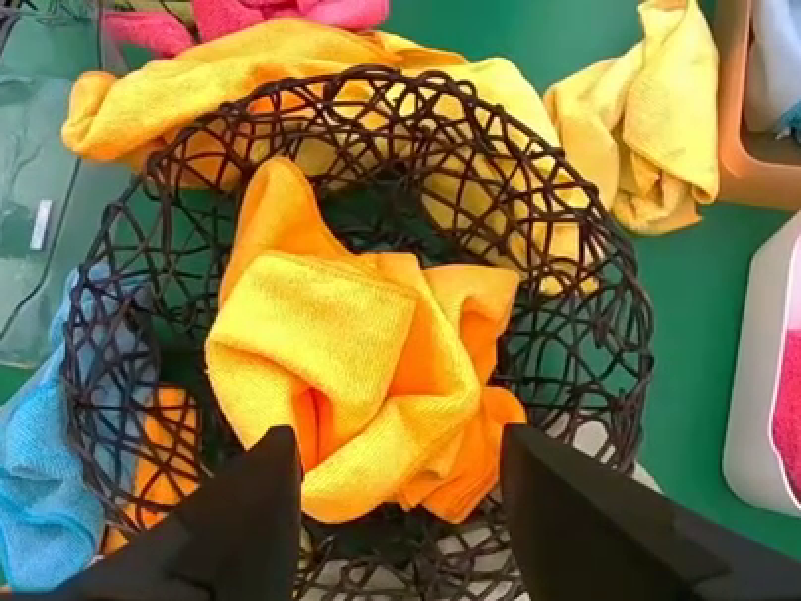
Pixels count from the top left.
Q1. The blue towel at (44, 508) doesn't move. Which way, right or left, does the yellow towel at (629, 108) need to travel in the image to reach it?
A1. left

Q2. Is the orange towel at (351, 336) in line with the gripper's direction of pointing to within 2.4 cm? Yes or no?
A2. no

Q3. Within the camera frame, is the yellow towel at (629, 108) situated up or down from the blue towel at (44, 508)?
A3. up

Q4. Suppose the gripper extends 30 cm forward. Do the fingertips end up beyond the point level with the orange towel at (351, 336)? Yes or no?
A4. yes

